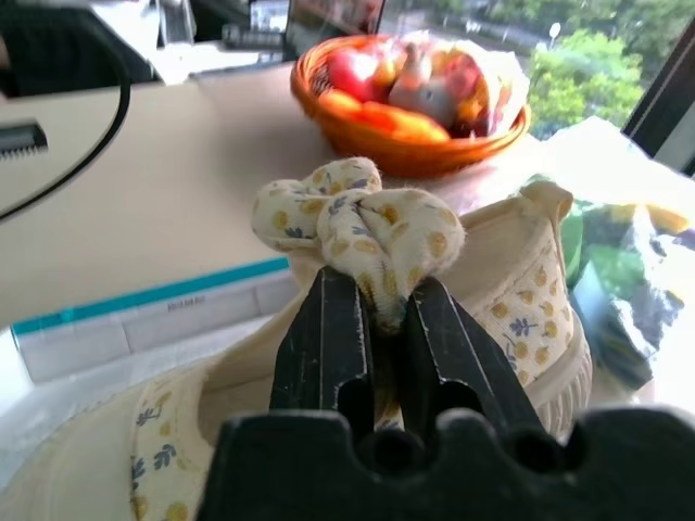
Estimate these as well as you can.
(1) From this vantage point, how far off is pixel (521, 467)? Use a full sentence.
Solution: Along the camera's viewing axis, pixel (521, 467) is 5.4 centimetres out.
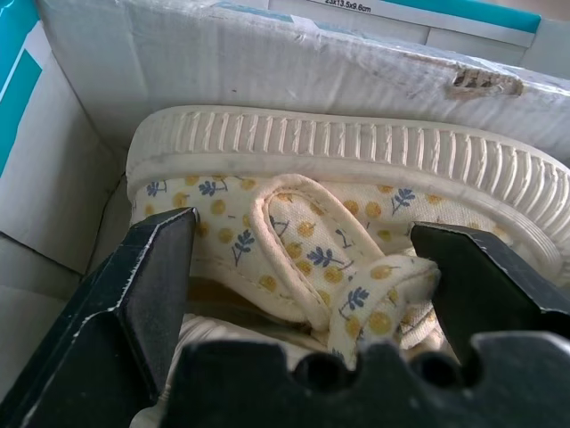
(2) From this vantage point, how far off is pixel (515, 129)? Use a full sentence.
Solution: Along the camera's viewing axis, pixel (515, 129) is 11.1 centimetres out.
